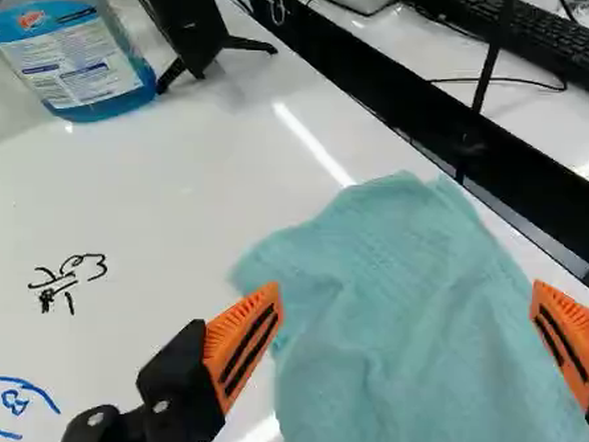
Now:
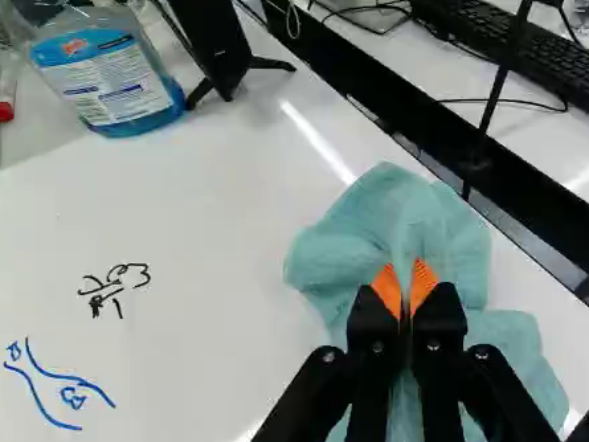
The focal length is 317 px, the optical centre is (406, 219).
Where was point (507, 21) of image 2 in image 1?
[500, 0]
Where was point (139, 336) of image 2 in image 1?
[90, 334]
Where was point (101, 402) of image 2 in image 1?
[44, 407]
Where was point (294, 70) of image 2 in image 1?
[275, 52]
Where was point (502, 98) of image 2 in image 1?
[496, 77]
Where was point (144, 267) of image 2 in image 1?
[101, 258]
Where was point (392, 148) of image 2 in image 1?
[379, 130]
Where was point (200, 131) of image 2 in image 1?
[172, 115]
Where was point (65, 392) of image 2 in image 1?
[7, 396]
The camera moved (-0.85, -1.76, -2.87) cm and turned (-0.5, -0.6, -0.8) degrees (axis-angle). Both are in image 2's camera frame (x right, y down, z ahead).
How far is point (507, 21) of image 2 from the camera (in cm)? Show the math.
Match in image 1: (500, 0)
Lens distortion: small
Corrected for the turn = (500, 0) rotated by (0.5, 0.6, 0.8) degrees = (507, -3)
Shift in y = -3 - 21 = -24 px
Pixels from centre = -3 - 219 = -222 px
Depth = (focal length * move down - pixels from centre * move ahead) / shift = (317 * (-1.76) - (-222) * (-2.87)) / (-24) = (-557.92 - 637.14) / (-24) = -1195.06 / (-24) = 49.8 cm
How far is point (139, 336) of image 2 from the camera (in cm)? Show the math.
Match in image 1: (90, 334)
Lens distortion: too large to triangulate
Depth by eye: about 25.0 cm
